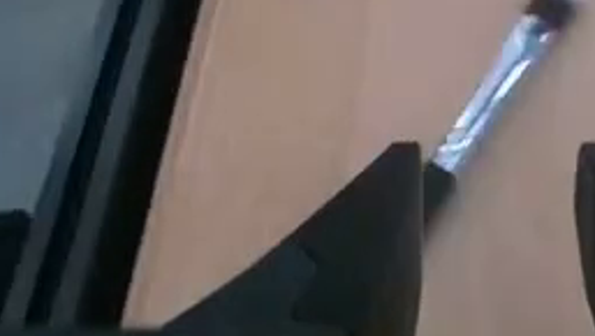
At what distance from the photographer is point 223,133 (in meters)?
0.167

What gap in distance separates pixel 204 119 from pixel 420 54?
49 mm

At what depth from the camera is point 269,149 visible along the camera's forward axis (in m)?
0.162

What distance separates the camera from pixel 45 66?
3.987 ft

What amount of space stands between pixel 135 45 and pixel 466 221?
3.44 inches

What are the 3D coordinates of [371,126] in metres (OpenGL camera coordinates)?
(0.016, 0.009, -0.156)

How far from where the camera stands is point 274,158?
16.1 cm

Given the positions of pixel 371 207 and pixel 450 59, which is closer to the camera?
pixel 371 207

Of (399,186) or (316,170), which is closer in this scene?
(399,186)

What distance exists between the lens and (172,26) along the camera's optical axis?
0.179 m

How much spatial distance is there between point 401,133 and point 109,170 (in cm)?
6.4

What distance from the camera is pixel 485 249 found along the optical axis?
0.460 feet

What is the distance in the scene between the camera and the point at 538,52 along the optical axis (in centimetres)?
14.9

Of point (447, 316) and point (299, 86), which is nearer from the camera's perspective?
point (447, 316)

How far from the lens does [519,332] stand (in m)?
0.134

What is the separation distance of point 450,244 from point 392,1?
5.6 centimetres

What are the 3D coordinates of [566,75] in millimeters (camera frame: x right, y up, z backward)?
(54, 18, -145)

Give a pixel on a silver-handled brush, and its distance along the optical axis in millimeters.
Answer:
(496, 93), 149 millimeters
